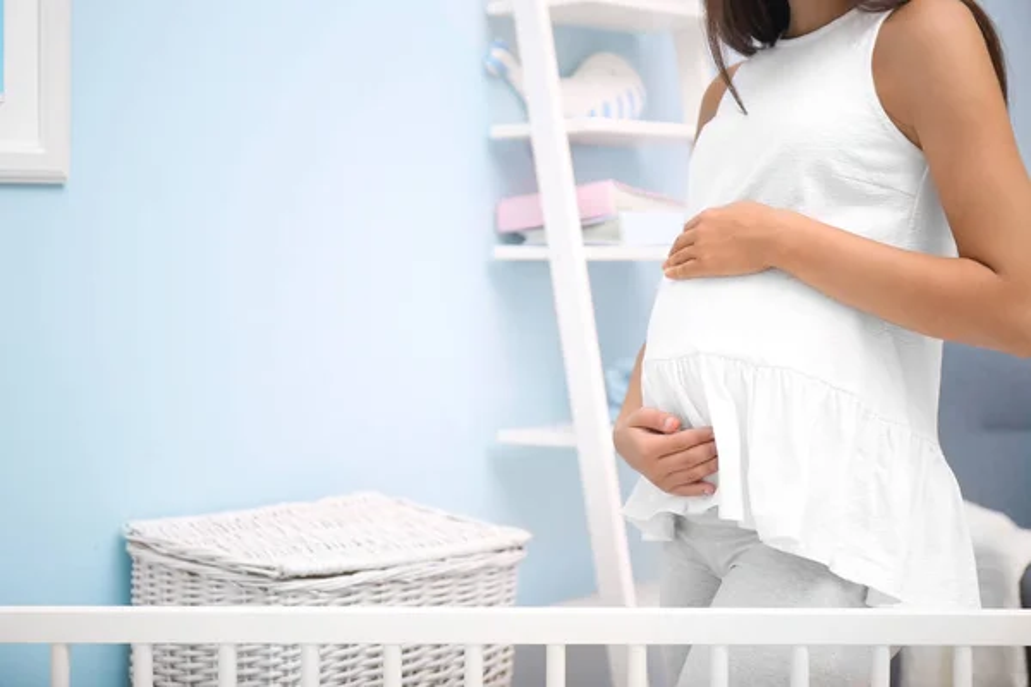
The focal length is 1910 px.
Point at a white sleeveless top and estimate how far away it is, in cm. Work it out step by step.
Position in the image: (817, 351)
Endpoints: (786, 42), (873, 603)
Span in the image = √((873 - 786)² + (603 - 42)²) = 568 px
Real span ≈ 57.8 cm
Distance from the camera = focal length · real span / span in the image = 1910 · 57.8 / 568 = 194.4 cm
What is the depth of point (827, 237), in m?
1.90
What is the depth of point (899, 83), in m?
1.90
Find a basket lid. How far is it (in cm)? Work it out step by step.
Position in the image: (322, 536)
Endpoints: (129, 540), (524, 533)
Span in the image = √((524 - 129)² + (540 - 533)²) = 395 px
Real span ≈ 59.2 cm
Distance from the camera = focal length · real span / span in the image = 1910 · 59.2 / 395 = 286.3 cm
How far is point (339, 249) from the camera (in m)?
3.22
